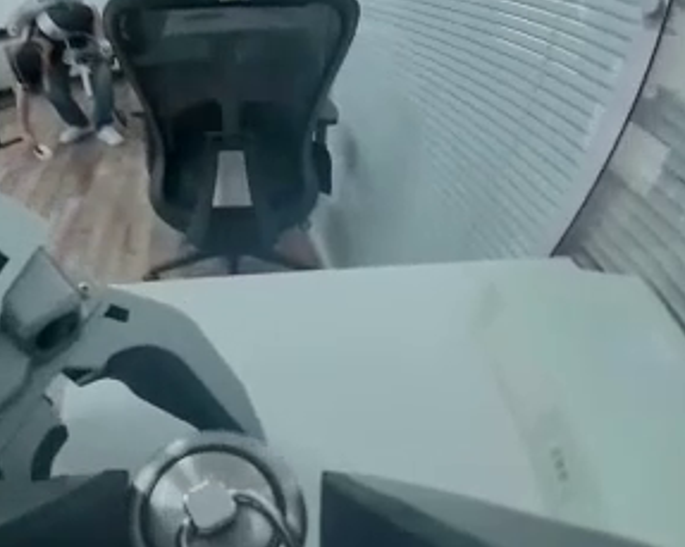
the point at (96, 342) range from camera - 11.6 centimeters
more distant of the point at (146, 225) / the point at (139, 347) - The point at (146, 225)
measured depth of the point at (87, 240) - 139.6 centimeters
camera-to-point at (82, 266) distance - 127.2 centimeters
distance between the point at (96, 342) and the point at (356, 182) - 113.4 centimeters
